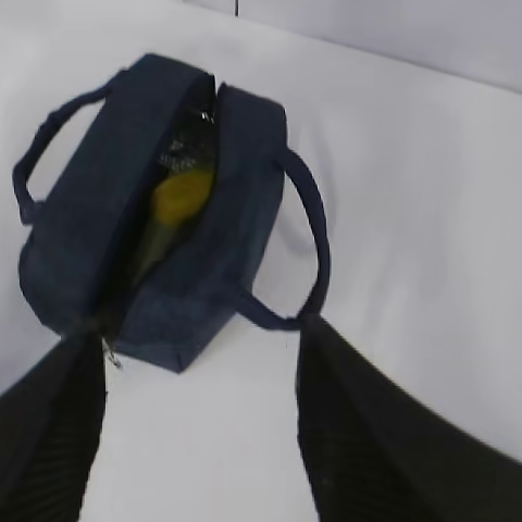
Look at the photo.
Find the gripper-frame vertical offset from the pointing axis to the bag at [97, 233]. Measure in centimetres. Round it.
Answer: down 7
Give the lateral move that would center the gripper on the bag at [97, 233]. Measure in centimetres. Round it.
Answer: left 6
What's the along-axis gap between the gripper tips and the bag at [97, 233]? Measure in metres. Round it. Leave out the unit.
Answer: 0.23
